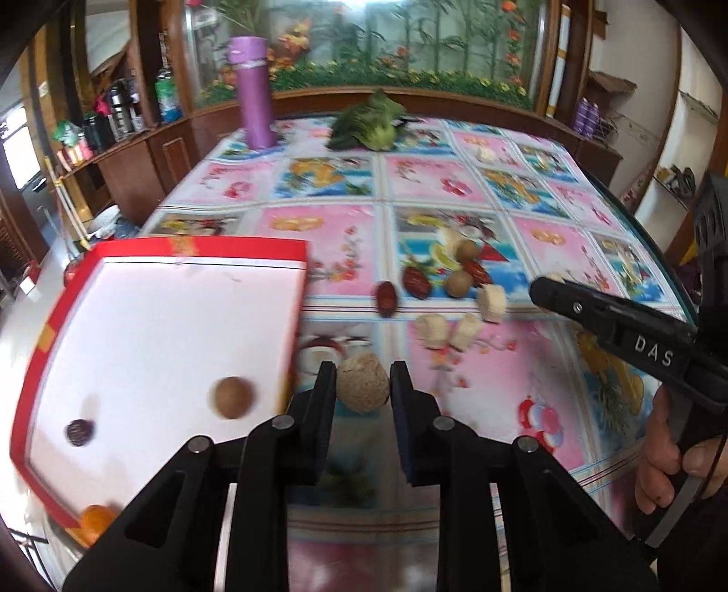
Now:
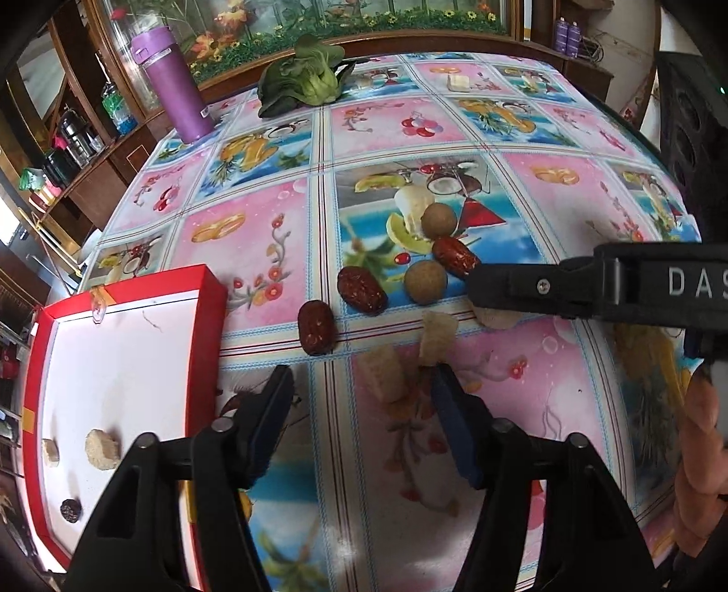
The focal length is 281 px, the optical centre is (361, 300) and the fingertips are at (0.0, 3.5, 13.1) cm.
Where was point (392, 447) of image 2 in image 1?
[432, 380]
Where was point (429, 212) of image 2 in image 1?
[463, 246]
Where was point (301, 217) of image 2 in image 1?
[369, 231]
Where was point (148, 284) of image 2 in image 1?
[246, 246]
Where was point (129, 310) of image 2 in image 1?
[211, 265]
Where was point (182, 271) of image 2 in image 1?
[285, 243]
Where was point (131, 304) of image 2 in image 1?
[218, 260]
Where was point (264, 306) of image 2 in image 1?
[341, 283]
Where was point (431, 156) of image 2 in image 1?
[462, 210]
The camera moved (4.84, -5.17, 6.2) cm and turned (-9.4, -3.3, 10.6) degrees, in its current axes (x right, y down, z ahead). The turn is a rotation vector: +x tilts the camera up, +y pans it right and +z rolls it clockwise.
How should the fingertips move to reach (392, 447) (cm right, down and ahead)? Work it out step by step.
Same point in image 1: (432, 380)
Lens distortion: too large to triangulate
Depth ≈ 11.1 cm
Right of the camera ≈ 1.4 cm
Down from the camera ≈ 6.5 cm
Offset = (right, down, depth) - fingertips = (1.4, 6.5, 11.1) - (0.0, 3.5, 13.1) = (1.4, 3.0, -2.0) cm
Would the fingertips close on that exact spot? no
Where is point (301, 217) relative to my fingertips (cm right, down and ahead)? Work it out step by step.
Same point in image 1: (369, 231)
Lens distortion: small
Without the rotation = (369, 231) rotated by (9.4, 3.3, -10.6) degrees = (368, 178)
Disparity in x = 368 - 301 = 67 px
Pixels from centre = 368 - 361 = 7 px
Depth = (focal length × move right - pixels from centre × move ahead) / disparity = (281 × 4.84 - 7 × 6.2) / 67 = (1360.04 - 43.4) / 67 = 1316.64 / 67 = 19.7 cm
Right of the camera ≈ -4.4 cm
Down from the camera ≈ -6.1 cm
Offset = (right, down, depth) - fingertips = (-4.4, -6.1, 19.7) - (0.0, 3.5, 13.1) = (-4.4, -9.6, 6.6) cm
Would the fingertips close on that exact spot? no
